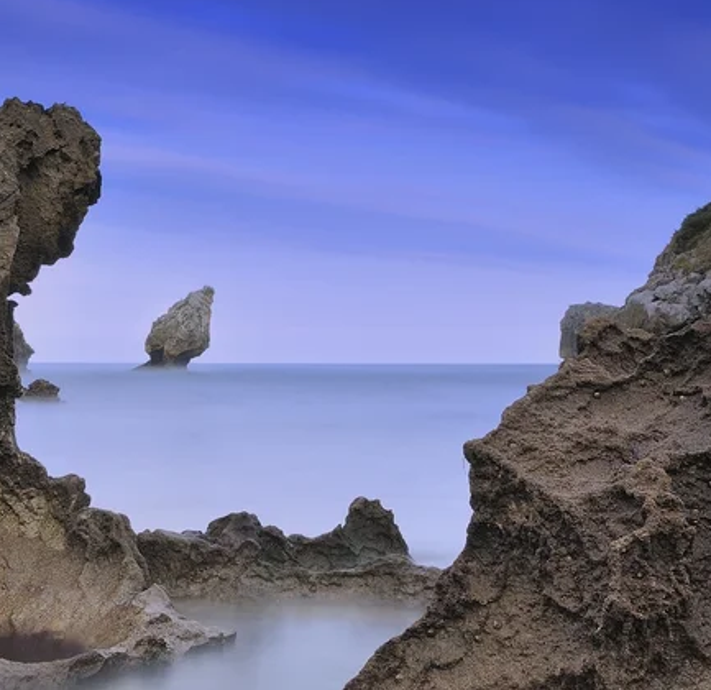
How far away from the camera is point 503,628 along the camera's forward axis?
4.83m

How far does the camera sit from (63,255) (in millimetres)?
9576

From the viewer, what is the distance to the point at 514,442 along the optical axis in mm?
5182

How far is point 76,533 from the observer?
8.36m

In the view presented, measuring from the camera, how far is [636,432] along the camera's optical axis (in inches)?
202

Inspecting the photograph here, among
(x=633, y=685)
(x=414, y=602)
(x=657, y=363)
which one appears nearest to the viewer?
(x=633, y=685)

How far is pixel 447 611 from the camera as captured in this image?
16.3 ft

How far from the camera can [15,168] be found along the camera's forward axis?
28.2 feet

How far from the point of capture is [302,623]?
928 centimetres

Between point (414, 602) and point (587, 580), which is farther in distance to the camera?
point (414, 602)

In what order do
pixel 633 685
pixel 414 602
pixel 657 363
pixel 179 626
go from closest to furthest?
1. pixel 633 685
2. pixel 657 363
3. pixel 179 626
4. pixel 414 602

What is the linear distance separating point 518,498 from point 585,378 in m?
0.81

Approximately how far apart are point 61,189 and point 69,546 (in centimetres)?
321

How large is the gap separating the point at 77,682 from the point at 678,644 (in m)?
4.32

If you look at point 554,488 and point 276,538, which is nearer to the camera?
point 554,488

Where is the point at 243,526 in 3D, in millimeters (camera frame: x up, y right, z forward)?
(-1922, -1188, 10684)

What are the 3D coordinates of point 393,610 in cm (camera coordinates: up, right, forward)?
(-250, 35, 962)

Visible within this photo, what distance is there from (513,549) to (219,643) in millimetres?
3883

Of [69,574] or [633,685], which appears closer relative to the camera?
[633,685]

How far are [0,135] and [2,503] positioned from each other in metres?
3.16

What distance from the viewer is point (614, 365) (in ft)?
18.1

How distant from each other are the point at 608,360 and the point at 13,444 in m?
5.25

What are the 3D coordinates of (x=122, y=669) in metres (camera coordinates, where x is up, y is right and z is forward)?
(-2.33, -1.68, 7.23)
